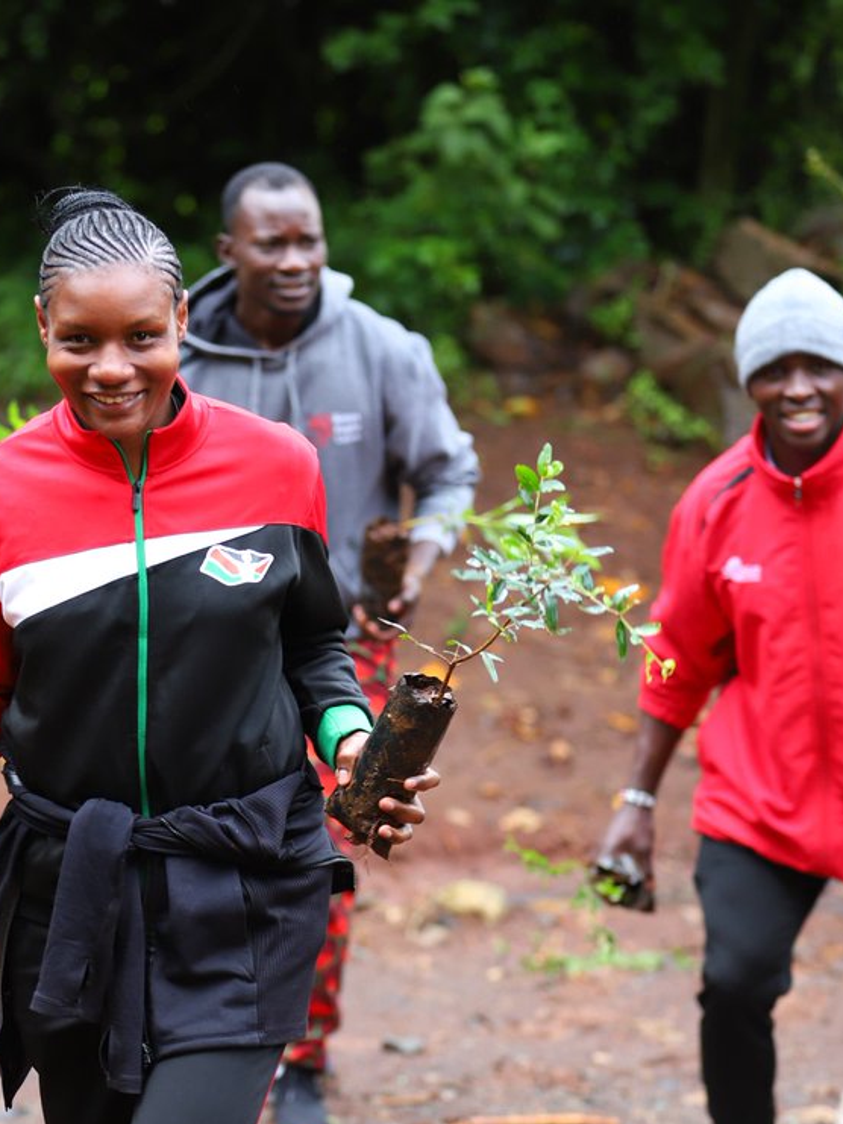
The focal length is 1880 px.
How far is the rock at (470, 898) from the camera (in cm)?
704.7
